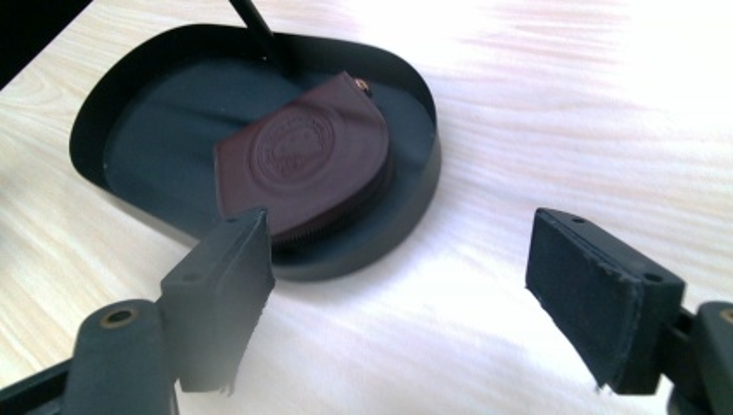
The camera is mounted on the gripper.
The point at (332, 363) is how far from the camera? Report lengths in inches. Round it. Say it as you would aloud.
Seven inches.
the depth at the point at (529, 210)? Report lengths in inches. Round it. Say it as you would aloud.
Eight inches.
Is the point at (605, 168) less than 4.8 inches away from where the picture was taken? True or false?
False.
How far does the camera sit from the point at (382, 363)? Report lengths in inches. Round it. Say it as you would aloud.
Seven inches.
What depth does the camera see the point at (50, 296) at? Report lengths in inches. Round it. Say it as you would aloud.
Ten inches.
Which one is closer up, the point at (384, 398) or the point at (187, 21)?
The point at (384, 398).
what's the real distance the point at (50, 296) to the point at (187, 21)
Report lengths in inches. Round it. Say it as you would aloud.
Eleven inches.
